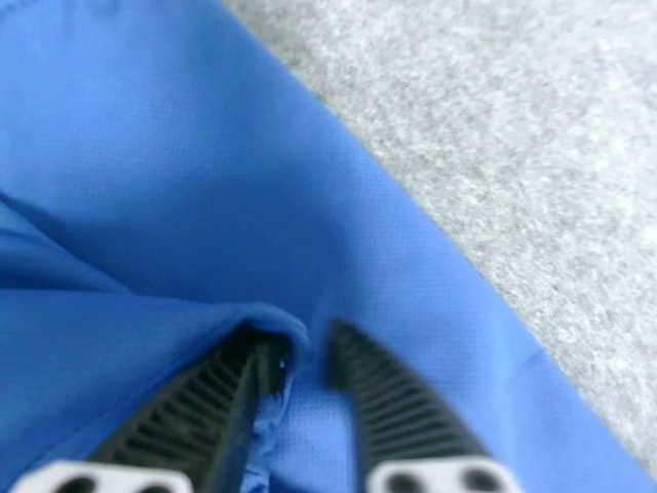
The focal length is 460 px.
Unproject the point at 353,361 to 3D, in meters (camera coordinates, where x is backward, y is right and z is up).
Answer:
(-0.110, 0.004, -0.027)

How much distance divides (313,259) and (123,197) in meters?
0.056

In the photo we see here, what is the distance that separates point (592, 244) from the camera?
0.173 m

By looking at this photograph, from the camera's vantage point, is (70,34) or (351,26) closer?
(70,34)

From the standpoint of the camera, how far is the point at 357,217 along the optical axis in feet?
0.449

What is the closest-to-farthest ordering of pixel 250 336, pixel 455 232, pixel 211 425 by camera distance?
pixel 211 425 < pixel 250 336 < pixel 455 232

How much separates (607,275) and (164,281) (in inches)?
6.03

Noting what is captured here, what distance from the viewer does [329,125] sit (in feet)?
0.464

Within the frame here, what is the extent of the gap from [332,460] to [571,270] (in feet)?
0.357

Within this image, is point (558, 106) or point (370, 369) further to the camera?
point (558, 106)

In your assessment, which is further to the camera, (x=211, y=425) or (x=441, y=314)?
(x=441, y=314)

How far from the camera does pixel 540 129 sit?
0.180 metres

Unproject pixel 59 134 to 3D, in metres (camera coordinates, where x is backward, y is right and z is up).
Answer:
(-0.129, -0.077, 0.031)

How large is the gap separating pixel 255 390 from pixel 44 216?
74 millimetres

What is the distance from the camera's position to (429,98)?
0.566 feet

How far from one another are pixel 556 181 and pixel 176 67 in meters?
0.139

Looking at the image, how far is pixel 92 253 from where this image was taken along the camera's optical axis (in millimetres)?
127

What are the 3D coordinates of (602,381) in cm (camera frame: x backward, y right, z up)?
(-16.0, 9.2, -4.7)

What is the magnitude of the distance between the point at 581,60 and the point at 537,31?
0.073 ft

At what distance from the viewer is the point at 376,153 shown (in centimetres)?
16.2

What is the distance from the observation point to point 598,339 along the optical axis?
0.538ft

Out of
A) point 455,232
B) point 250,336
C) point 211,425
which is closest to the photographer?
point 211,425

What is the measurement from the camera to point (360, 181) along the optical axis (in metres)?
0.139
